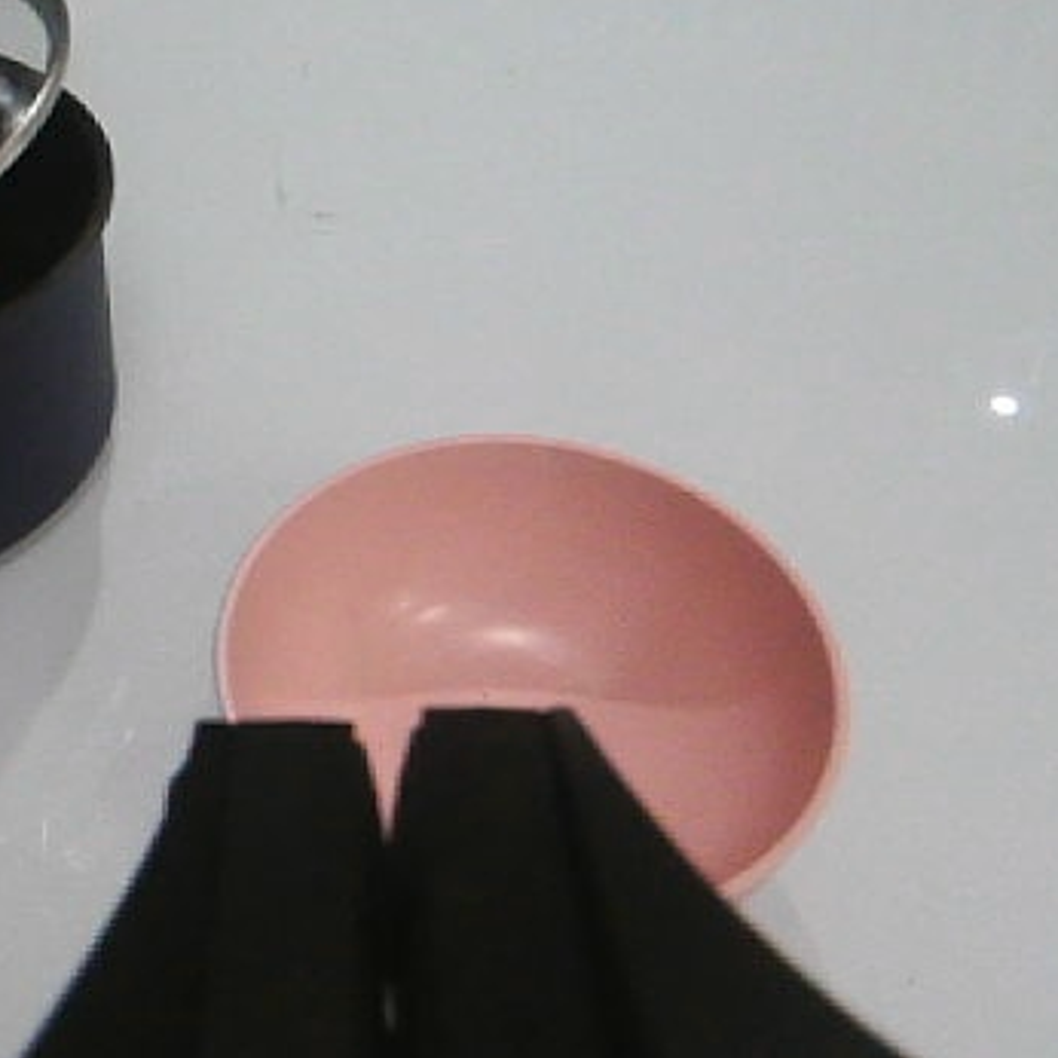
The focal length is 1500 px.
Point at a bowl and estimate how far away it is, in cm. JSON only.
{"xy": [472, 570], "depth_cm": 39.3}
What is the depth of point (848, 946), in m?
0.34
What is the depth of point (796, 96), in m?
0.63
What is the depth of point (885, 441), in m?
0.47
